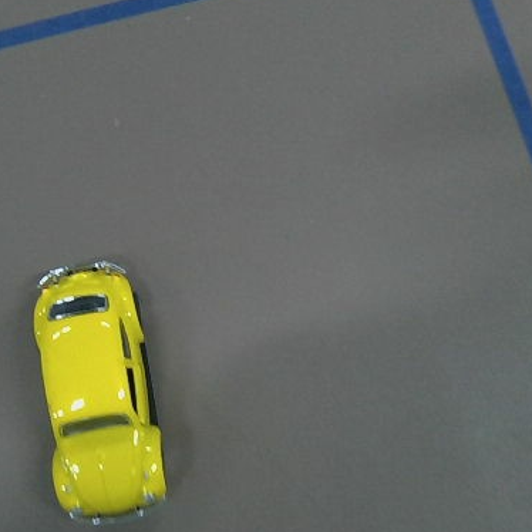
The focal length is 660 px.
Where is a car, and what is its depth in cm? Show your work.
Pixel: (107, 461)
Edge pixels: (83, 267), (114, 519)
Span in pixels = sqrt((114 - 83)^2 + (519 - 267)^2) = 254 px
True span ≈ 11.8 cm
Distance from the camera = focal length * true span / span in pixels = 660 * 11.8 / 254 = 30.7 cm
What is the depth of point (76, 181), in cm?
34.2
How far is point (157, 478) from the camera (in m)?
0.288
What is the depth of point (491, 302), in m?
0.328
